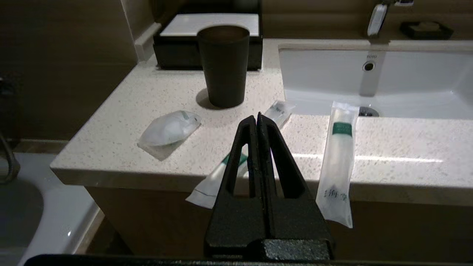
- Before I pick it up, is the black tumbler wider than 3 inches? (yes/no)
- no
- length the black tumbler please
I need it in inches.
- 4.9 inches end to end.
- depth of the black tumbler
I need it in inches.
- About 13.1 inches.
